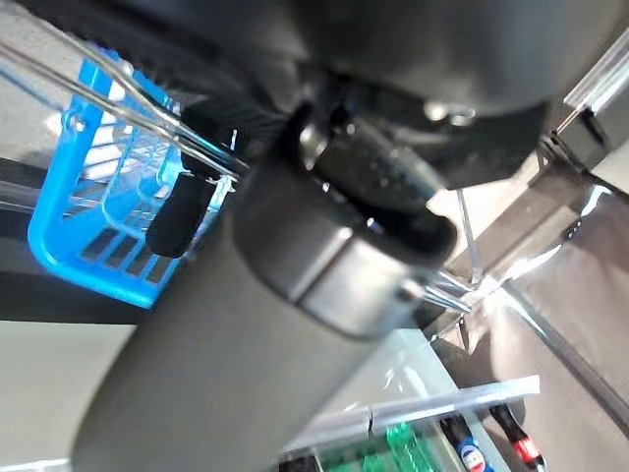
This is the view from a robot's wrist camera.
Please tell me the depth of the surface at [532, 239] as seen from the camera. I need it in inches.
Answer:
Around 44.4 in.
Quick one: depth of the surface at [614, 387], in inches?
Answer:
Somewhere near 39.2 in.
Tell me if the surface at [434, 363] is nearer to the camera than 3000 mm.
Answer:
yes
